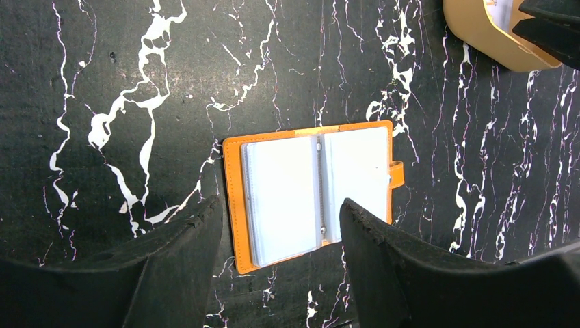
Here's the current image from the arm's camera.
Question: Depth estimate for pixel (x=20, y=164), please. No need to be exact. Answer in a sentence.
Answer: The distance between the lens and pixel (x=20, y=164) is 16 centimetres.

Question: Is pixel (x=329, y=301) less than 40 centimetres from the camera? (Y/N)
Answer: Y

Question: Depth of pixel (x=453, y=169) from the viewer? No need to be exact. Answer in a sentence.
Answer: The camera sees pixel (x=453, y=169) at a depth of 34 centimetres.

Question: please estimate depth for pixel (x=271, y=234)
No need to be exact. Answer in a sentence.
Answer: From where the picture was taken, pixel (x=271, y=234) is about 22 centimetres away.

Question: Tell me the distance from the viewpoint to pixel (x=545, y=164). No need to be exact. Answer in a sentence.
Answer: Looking through the camera, pixel (x=545, y=164) is about 45 centimetres away.

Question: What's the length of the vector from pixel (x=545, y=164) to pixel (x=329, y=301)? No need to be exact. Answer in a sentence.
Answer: Taking depth into account, pixel (x=545, y=164) and pixel (x=329, y=301) are 42 centimetres apart.

